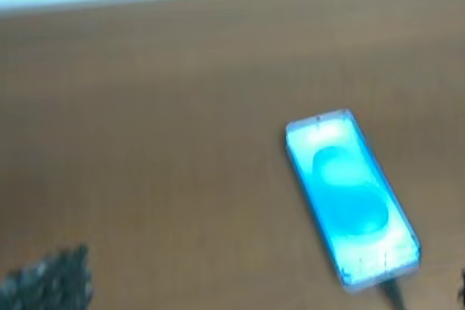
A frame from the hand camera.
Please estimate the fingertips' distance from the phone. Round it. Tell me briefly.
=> The phone is 28 cm away.
